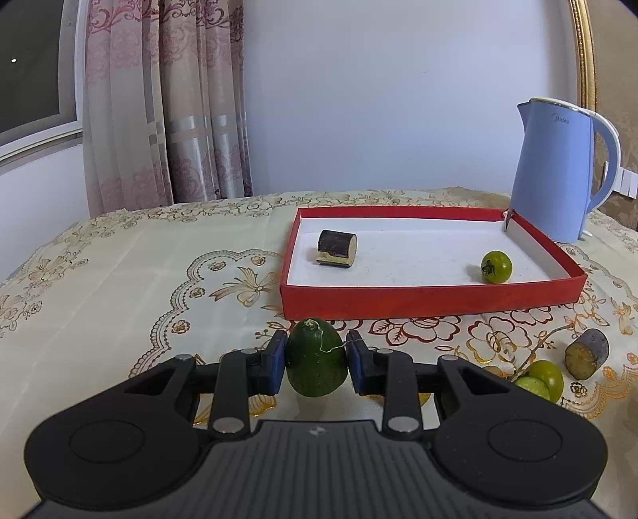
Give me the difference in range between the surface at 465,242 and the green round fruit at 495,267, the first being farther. 9.4cm
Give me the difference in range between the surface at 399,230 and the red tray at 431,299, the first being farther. 15.9cm
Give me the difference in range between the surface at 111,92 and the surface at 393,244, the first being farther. 18.5cm
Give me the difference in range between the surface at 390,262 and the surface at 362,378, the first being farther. 21.6cm
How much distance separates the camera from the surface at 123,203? 68.1cm
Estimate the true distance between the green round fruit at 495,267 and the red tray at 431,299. 9.7cm
